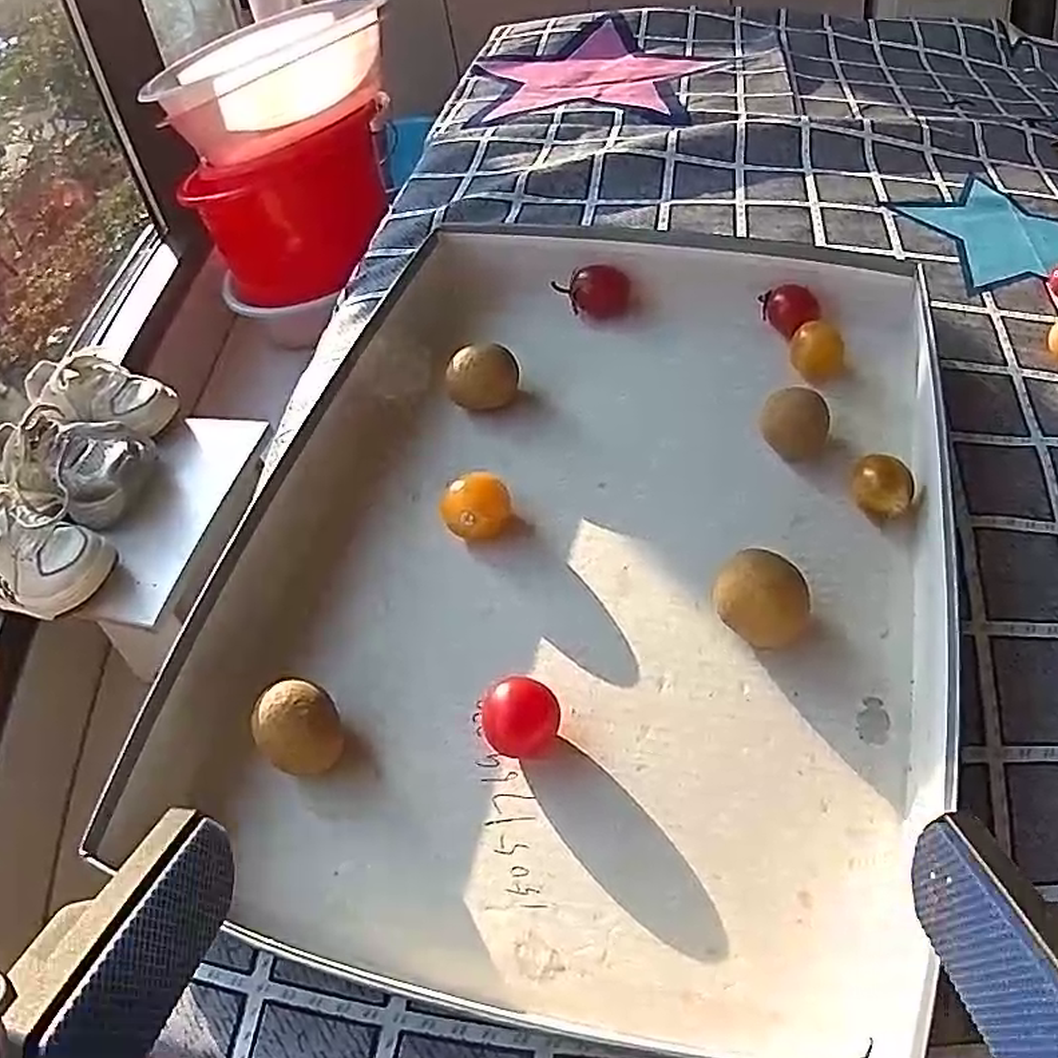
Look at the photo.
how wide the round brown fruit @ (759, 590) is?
Roughly 29 mm
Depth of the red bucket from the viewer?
Roughly 1085 mm
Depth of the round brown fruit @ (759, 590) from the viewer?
Roughly 221 mm
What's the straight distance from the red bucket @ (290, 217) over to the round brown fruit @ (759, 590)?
Roughly 1116 mm
